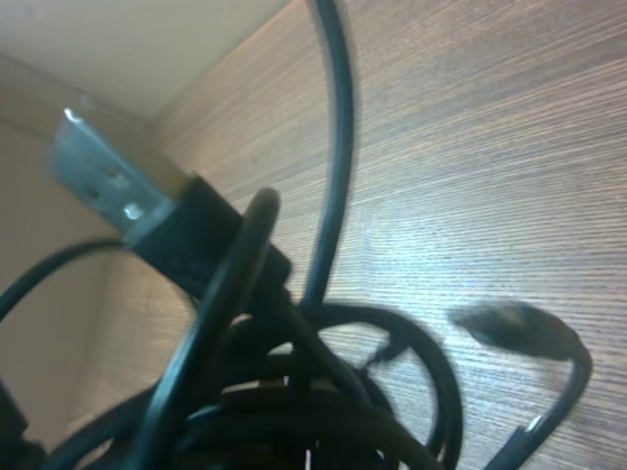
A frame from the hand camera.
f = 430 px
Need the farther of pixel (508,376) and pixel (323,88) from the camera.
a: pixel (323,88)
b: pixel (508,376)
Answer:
a
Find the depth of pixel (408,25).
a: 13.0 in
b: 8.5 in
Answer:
a
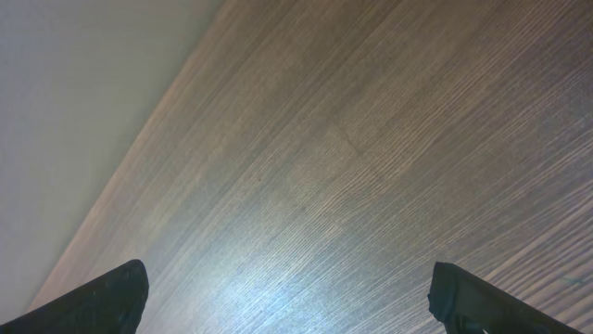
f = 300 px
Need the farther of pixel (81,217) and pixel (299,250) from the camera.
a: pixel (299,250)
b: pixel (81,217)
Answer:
b
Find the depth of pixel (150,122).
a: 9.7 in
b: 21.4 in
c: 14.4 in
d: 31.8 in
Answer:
b
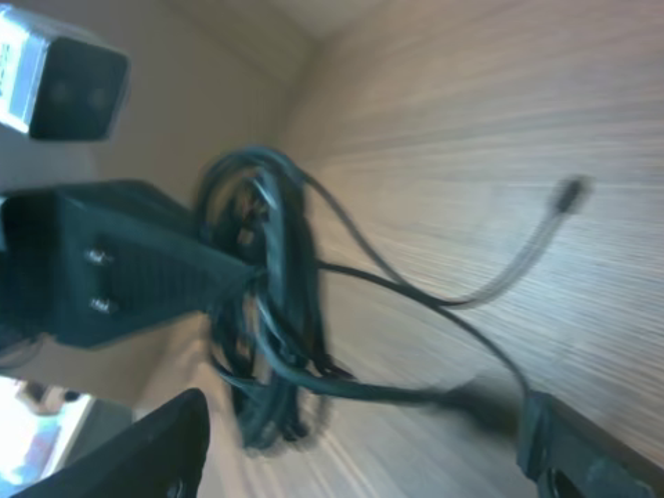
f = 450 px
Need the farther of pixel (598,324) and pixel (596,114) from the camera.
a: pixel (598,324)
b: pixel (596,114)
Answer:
b
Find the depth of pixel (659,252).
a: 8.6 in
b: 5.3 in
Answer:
a
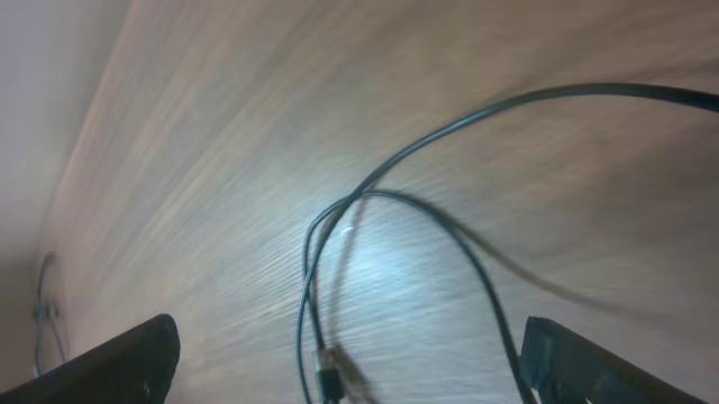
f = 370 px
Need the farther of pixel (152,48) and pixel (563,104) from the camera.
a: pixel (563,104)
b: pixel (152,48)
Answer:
b
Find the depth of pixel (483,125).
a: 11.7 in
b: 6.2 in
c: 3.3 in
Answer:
b
